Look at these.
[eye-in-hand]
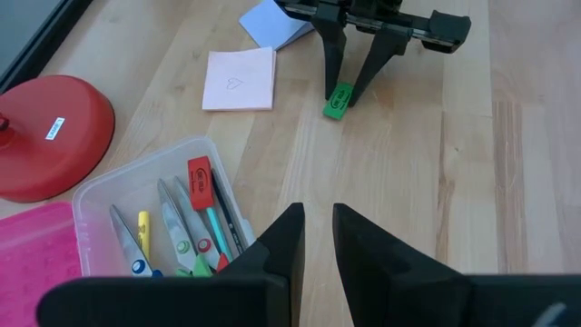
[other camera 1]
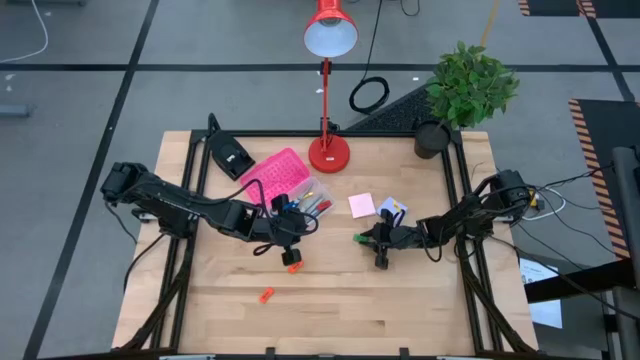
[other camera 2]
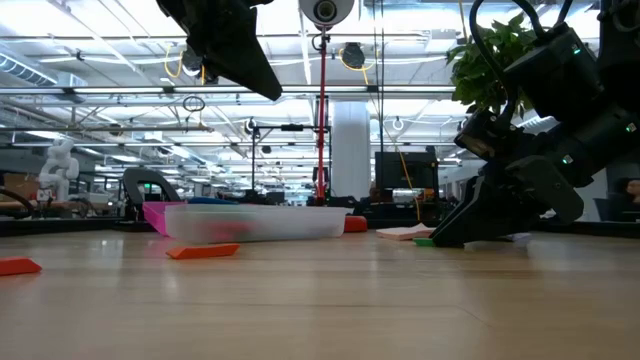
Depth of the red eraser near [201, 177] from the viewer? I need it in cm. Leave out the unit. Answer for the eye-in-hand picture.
27
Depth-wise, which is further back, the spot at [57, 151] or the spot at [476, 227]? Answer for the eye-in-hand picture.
spot at [57, 151]
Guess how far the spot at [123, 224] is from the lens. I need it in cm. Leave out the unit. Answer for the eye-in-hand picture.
26
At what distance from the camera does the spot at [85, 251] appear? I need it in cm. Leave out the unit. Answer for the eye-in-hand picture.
23
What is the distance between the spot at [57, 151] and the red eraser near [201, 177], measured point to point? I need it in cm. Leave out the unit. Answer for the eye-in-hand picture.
15
